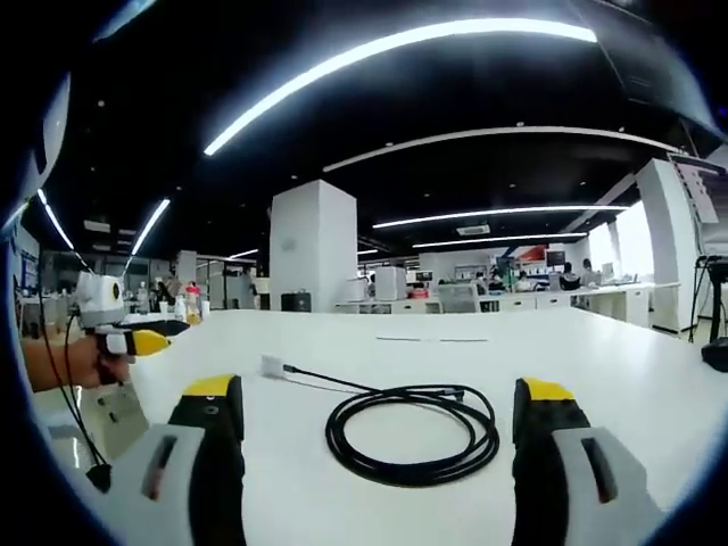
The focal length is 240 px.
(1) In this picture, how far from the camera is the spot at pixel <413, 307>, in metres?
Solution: About 2.661 m.
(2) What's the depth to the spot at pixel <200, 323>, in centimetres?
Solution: It's 89.8 cm away.
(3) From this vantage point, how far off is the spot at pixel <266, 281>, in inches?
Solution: Approximately 146.8 in.
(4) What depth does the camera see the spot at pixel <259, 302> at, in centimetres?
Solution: It's 384.2 cm away.
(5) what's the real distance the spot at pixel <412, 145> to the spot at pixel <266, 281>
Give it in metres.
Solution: approx 3.063 m
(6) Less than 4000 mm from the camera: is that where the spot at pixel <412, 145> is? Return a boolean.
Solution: True
